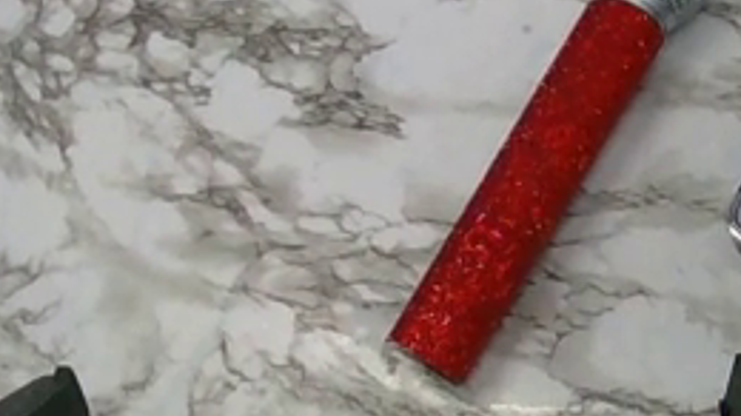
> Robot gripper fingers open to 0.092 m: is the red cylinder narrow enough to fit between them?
yes
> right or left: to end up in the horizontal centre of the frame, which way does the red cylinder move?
left
